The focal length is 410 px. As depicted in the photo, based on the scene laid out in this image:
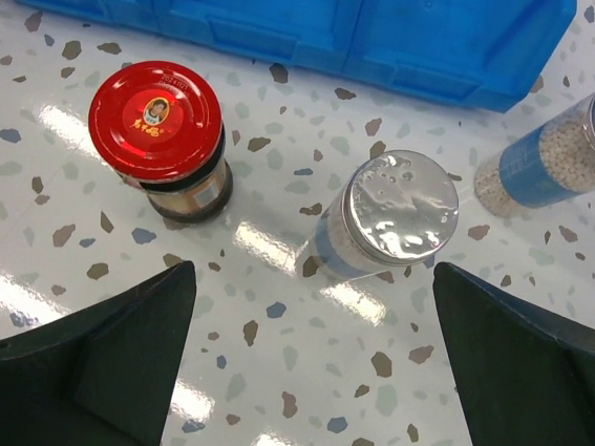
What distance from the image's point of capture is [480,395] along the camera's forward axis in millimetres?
104

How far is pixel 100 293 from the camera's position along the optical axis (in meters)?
0.321

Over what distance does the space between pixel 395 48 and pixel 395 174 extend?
0.235 m

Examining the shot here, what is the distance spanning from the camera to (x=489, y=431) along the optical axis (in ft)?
0.323

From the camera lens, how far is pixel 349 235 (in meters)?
0.207

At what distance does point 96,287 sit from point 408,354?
253 millimetres

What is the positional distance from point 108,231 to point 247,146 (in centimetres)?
13.0

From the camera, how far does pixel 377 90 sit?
1.245ft

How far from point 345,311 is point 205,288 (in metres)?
0.114

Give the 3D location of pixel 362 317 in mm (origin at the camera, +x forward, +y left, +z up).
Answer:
(337, -53, -77)

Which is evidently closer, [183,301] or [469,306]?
[469,306]

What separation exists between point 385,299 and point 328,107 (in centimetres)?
17.6

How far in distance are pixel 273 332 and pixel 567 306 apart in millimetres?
262

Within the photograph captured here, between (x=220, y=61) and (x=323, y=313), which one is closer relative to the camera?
(x=323, y=313)

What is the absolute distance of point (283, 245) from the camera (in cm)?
34.3

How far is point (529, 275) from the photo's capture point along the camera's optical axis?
0.358 metres

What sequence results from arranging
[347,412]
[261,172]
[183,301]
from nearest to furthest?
[183,301] < [347,412] < [261,172]

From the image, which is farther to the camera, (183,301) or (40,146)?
(40,146)

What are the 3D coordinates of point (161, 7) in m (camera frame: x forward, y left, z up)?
(0.313, 0.102, 0.162)

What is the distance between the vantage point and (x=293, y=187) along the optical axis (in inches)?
13.91

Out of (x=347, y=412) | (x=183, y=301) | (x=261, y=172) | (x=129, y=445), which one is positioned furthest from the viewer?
(x=261, y=172)

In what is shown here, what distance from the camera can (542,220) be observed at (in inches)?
14.54

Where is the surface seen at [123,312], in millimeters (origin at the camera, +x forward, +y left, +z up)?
(100, 41, -21)
